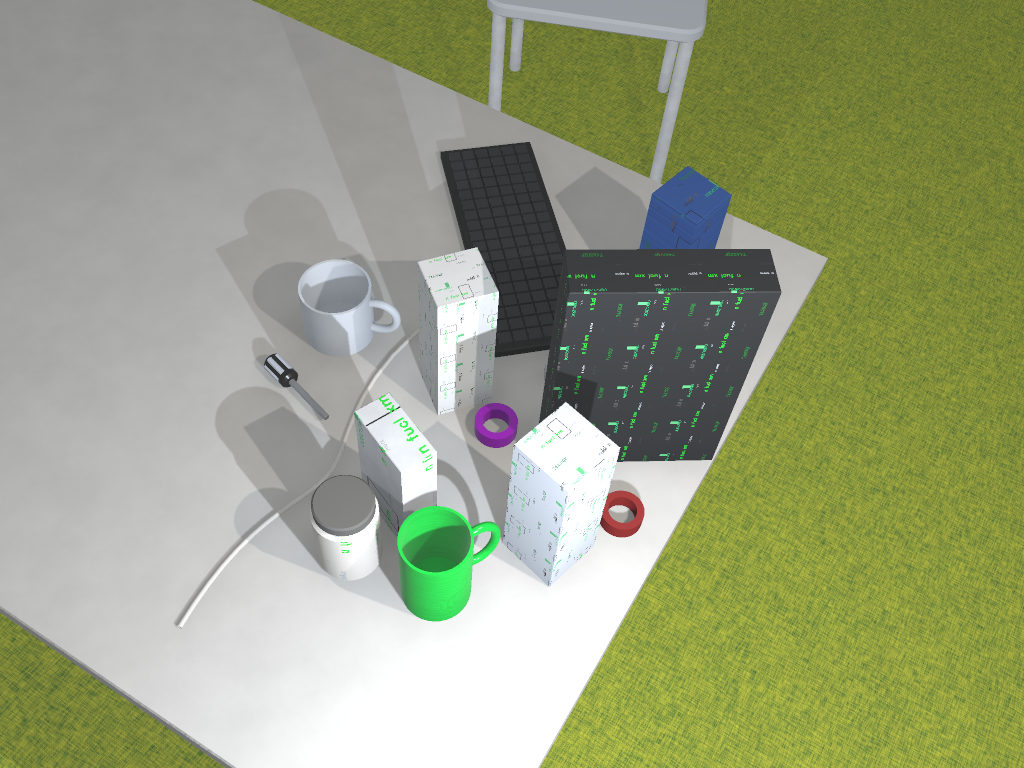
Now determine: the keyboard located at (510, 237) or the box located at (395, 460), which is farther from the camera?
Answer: The keyboard
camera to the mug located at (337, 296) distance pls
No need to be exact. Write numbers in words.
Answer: One hundred thirty-one centimetres
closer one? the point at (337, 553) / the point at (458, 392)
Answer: The point at (337, 553)
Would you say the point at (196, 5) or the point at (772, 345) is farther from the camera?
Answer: The point at (196, 5)
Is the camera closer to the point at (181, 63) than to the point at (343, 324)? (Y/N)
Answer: N
